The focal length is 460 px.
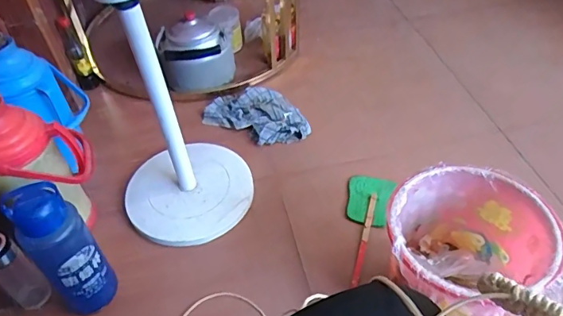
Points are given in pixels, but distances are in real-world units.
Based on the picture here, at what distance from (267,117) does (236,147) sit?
126mm

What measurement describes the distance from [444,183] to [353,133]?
1.413 feet

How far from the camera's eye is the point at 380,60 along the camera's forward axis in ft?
4.840

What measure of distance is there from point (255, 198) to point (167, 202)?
0.204 meters

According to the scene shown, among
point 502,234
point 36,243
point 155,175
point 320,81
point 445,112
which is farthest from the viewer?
point 320,81

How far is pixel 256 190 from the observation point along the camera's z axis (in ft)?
3.530

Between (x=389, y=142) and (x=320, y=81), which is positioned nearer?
(x=389, y=142)

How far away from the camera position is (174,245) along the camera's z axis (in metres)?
1.000

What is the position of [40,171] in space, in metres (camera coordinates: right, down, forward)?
(-0.451, 0.024, 0.846)

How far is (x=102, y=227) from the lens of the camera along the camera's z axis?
105.5 cm

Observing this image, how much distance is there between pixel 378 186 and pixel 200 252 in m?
0.436

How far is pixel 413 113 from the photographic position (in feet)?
4.065

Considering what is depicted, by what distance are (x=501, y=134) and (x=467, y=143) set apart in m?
0.107

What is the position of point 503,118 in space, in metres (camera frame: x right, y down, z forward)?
(0.586, -0.103, 1.243)

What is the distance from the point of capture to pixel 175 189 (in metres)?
1.069

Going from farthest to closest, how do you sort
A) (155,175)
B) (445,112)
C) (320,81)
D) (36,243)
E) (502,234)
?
(320,81) → (445,112) → (155,175) → (502,234) → (36,243)

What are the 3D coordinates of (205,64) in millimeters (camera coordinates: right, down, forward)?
(-212, -261, 1286)

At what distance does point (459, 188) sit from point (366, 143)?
1.271 ft

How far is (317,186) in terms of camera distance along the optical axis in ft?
3.604

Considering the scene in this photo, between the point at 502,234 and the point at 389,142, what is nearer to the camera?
the point at 502,234

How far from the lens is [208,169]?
43.61 inches

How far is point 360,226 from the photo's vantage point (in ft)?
3.331
